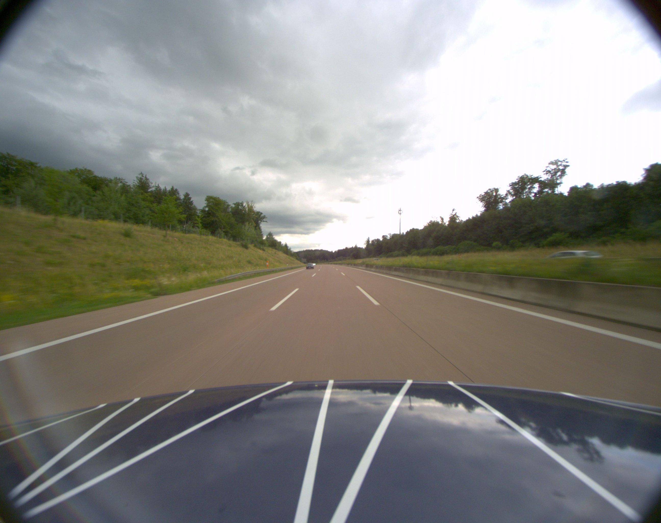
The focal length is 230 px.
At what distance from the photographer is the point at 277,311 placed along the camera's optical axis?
7.93 m

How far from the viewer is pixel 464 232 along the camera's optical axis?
2737 inches

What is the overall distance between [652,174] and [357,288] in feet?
144

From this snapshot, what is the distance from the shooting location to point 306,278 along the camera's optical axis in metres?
23.5

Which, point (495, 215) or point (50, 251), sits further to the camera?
point (495, 215)

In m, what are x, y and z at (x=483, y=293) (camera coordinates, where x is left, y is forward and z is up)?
(-6.18, 9.47, -1.18)

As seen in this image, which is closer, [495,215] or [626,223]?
[626,223]

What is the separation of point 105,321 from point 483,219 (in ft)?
248

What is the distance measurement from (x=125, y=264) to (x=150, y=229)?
20142 millimetres

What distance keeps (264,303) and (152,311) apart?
409 cm

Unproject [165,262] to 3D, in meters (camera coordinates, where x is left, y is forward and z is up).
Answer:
(15.89, 22.24, 0.17)

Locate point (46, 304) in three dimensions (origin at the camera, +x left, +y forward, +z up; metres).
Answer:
(12.03, 9.77, -1.70)

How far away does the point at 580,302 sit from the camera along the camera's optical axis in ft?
19.2

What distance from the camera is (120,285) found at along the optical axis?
1380 cm

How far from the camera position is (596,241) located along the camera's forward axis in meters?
31.4

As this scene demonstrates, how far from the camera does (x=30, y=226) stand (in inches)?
634

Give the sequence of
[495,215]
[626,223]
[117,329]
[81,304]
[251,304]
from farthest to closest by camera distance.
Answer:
[495,215]
[626,223]
[81,304]
[251,304]
[117,329]

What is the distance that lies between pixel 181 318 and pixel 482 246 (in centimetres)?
6257

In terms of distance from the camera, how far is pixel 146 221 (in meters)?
38.7

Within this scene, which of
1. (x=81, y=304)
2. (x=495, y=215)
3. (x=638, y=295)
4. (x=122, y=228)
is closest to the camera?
(x=638, y=295)

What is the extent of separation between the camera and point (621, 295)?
16.6 feet

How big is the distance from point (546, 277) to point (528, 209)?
55.9m

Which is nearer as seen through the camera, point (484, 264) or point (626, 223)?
point (484, 264)
